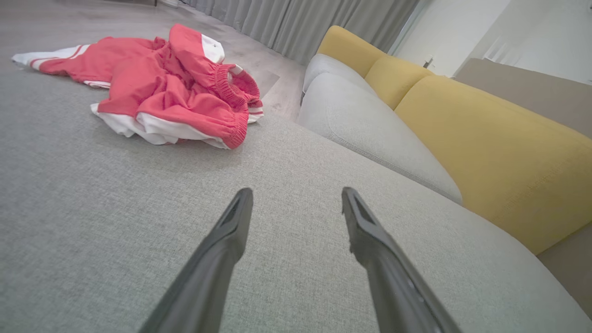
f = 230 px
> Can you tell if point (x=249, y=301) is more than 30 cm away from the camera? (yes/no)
No
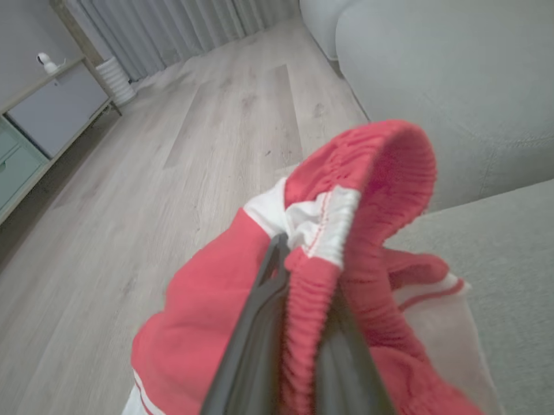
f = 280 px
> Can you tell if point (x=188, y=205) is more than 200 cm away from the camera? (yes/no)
No
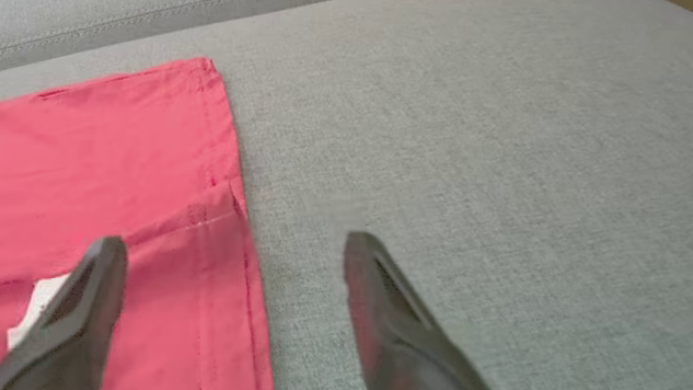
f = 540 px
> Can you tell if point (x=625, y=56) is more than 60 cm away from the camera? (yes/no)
No
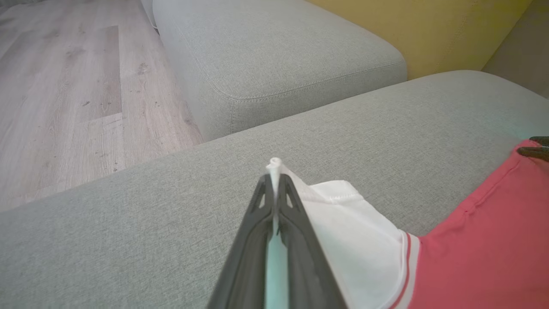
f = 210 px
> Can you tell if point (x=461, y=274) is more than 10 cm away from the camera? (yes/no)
Yes
